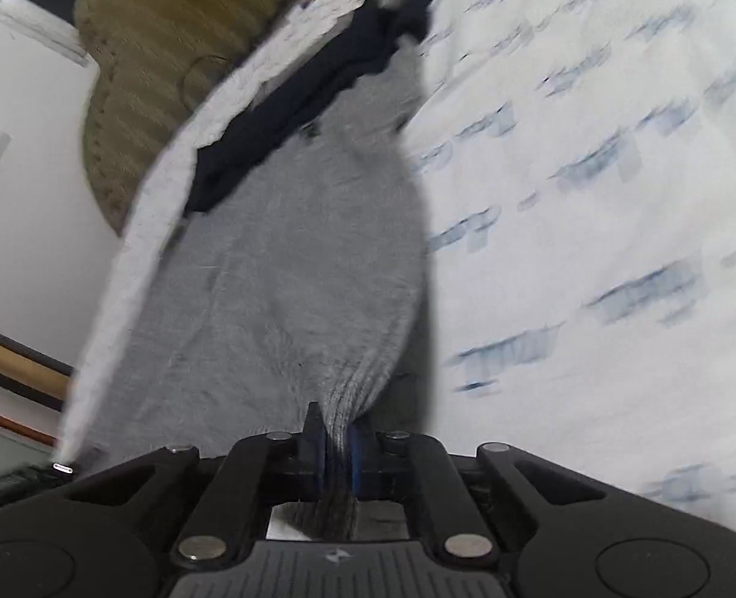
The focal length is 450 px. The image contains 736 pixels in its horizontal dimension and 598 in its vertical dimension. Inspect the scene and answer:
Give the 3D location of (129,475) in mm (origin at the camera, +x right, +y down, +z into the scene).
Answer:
(-45, 34, 74)

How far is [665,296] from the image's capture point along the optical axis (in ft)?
0.459

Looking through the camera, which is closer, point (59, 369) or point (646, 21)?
point (646, 21)

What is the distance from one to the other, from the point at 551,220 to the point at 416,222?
0.086 meters

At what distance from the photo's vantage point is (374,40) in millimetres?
389

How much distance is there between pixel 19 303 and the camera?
104.6cm

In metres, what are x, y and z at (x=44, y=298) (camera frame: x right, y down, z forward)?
(-0.947, -0.007, 1.088)

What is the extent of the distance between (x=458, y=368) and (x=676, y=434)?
0.320ft

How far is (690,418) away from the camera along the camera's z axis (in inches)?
4.61

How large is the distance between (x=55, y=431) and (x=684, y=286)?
160.7 centimetres

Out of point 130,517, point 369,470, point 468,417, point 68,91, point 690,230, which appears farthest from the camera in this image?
point 68,91

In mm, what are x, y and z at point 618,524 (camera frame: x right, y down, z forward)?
(40, 35, 57)

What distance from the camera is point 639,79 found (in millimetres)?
179

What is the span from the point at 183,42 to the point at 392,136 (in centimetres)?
109.0

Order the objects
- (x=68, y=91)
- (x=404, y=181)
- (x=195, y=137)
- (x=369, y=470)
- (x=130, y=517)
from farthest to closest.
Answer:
1. (x=68, y=91)
2. (x=195, y=137)
3. (x=404, y=181)
4. (x=369, y=470)
5. (x=130, y=517)

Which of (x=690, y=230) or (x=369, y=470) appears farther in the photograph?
(x=690, y=230)

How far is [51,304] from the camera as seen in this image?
43.50 inches

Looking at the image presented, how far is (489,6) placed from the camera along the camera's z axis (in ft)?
0.979

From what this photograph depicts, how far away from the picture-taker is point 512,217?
0.671 feet

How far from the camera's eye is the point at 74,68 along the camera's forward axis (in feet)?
3.142

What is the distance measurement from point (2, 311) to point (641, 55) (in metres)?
1.488

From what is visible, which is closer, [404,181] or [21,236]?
[404,181]

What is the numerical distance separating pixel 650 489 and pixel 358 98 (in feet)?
1.182
